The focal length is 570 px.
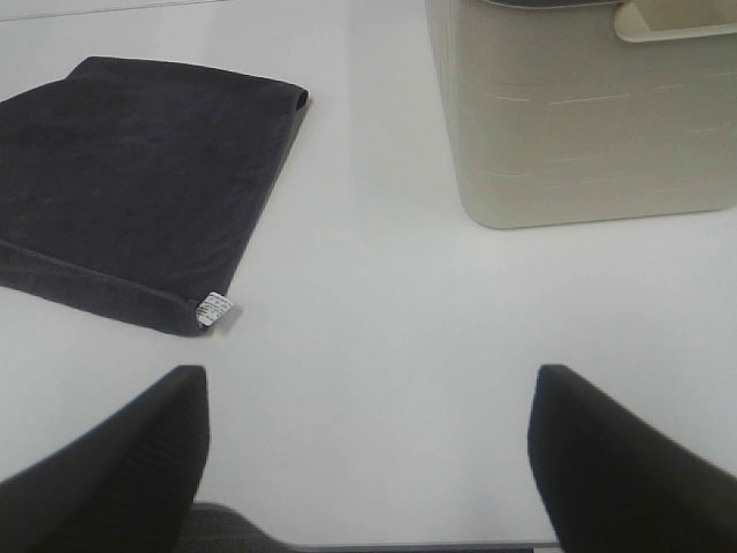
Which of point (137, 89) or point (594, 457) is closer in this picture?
point (594, 457)

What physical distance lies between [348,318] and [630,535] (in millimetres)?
290

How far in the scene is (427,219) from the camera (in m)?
0.413

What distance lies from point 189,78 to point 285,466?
364mm

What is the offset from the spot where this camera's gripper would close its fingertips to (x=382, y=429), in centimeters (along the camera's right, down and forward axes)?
(0.8, 6.5, 20.1)

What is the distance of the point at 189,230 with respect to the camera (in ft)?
1.383

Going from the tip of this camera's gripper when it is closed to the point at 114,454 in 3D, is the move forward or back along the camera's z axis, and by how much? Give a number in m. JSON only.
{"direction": "back", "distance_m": 0.038}

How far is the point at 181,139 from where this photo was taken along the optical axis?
1.573 feet

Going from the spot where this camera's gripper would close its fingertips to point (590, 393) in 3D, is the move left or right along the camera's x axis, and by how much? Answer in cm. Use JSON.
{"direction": "right", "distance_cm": 3.9}

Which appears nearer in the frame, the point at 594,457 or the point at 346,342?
the point at 594,457

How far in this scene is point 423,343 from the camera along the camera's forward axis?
352 millimetres

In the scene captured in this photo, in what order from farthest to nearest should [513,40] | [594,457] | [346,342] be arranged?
[346,342], [513,40], [594,457]

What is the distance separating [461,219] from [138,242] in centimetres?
23.3

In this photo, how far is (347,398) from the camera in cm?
33.4

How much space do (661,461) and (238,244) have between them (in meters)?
0.356

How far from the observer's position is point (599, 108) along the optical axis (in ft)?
1.044

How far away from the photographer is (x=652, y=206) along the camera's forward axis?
39.2 centimetres

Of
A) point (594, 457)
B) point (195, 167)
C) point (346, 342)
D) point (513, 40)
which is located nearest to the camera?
point (594, 457)

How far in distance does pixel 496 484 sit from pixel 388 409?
69mm

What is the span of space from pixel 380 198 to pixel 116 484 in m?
0.360

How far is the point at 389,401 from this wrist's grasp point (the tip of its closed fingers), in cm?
21.7

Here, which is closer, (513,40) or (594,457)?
(594,457)

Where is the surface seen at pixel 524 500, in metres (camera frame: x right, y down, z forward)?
(0.079, 0.124, 0.294)

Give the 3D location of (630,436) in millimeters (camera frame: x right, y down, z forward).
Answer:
(40, 27, 89)

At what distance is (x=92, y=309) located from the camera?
1.258 ft

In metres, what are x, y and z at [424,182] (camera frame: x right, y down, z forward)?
(0.042, -0.056, 0.436)

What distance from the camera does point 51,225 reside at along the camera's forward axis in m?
0.434
